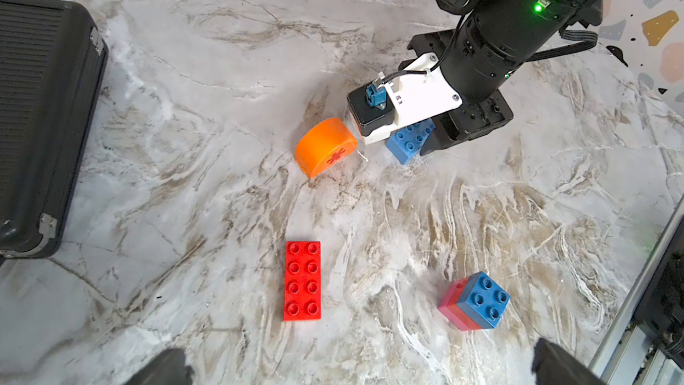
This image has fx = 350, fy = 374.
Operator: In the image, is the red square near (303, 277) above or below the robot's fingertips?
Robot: Above
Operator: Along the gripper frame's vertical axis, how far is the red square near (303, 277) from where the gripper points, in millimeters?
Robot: Down 136 millimeters
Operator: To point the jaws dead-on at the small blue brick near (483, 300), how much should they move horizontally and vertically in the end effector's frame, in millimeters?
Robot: Right 103 millimeters, down 142 millimeters
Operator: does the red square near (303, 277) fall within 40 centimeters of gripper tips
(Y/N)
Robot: Y
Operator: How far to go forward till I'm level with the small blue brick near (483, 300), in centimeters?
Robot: About 15.3 centimeters
